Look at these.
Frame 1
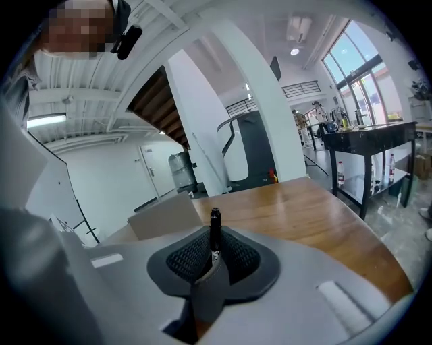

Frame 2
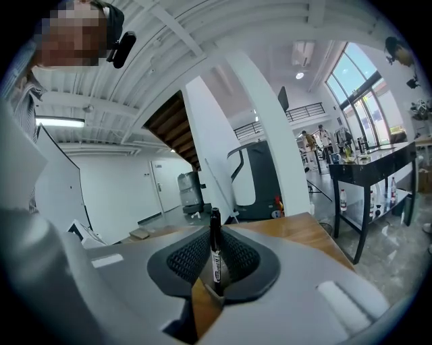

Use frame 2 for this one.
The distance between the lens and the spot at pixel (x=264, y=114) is 0.73 m.
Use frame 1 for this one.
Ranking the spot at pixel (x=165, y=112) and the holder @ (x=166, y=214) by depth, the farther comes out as the spot at pixel (x=165, y=112).
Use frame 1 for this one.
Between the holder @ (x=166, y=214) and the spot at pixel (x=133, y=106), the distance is 2.70 m.
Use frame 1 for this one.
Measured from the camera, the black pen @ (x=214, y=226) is 0.10 m away.
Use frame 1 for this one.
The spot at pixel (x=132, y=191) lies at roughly 2.50 m from the camera.
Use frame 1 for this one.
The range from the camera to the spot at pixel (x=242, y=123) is 1.07 m.
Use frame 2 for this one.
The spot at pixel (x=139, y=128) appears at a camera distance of 1.87 m.
